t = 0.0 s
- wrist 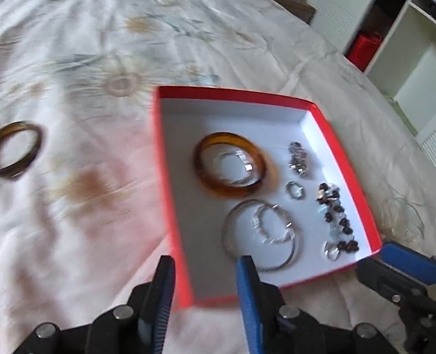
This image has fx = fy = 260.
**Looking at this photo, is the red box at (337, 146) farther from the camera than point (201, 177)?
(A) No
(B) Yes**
(B)

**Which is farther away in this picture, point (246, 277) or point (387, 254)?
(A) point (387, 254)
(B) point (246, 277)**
(A)

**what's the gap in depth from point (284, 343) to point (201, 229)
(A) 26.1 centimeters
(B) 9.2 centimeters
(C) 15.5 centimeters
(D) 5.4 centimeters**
(C)

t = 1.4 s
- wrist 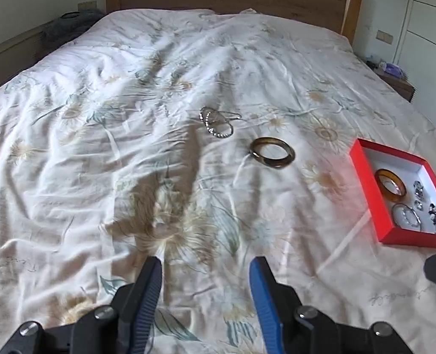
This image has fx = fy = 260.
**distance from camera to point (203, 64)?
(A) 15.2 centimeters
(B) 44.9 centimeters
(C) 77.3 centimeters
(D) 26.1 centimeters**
(C)

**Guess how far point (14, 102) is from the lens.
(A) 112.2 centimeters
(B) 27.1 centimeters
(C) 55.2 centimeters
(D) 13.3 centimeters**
(C)

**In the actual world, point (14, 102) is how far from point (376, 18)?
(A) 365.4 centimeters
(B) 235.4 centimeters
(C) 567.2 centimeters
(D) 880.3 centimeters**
(B)

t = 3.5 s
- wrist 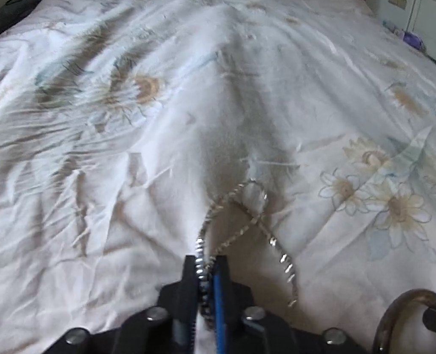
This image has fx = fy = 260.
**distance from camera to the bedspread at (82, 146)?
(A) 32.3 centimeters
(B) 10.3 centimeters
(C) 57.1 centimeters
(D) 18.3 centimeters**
(D)

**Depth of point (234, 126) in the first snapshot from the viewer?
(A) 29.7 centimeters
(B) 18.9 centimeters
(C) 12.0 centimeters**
(A)

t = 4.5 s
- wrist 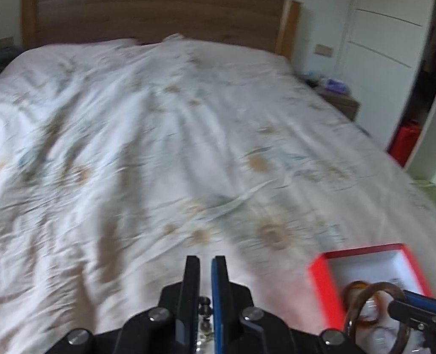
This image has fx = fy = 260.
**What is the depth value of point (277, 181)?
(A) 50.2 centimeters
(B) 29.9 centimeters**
(A)

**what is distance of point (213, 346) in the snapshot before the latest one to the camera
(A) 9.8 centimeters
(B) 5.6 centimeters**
(A)

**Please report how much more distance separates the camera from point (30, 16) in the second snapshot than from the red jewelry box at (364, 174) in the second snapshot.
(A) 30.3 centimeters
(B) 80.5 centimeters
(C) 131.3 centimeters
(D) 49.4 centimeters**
(B)

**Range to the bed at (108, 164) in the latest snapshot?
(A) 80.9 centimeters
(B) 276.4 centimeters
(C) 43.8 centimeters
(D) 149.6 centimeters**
(C)

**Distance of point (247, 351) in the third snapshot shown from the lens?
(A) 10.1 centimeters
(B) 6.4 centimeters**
(B)

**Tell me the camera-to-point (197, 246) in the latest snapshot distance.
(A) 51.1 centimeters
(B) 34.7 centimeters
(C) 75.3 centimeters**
(B)

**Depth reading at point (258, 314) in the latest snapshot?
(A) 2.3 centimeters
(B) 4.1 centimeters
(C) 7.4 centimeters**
(C)

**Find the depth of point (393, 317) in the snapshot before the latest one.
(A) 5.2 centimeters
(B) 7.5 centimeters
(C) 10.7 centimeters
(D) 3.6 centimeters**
(C)

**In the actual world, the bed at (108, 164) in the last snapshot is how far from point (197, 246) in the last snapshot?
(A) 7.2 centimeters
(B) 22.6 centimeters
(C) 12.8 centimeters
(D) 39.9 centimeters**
(B)

